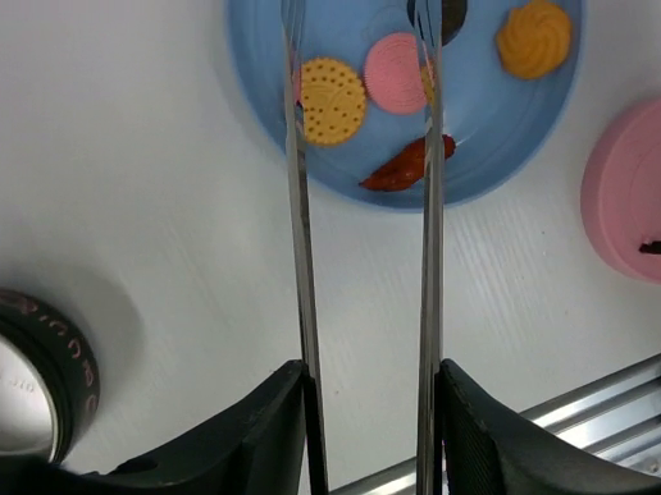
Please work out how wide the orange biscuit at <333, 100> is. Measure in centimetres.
3.6 cm
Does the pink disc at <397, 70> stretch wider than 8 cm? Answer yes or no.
No
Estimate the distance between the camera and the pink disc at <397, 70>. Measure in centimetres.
28.6 cm
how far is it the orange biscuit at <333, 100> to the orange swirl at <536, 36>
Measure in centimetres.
11.9 cm
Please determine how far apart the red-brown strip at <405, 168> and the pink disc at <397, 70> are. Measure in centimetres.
5.6 cm
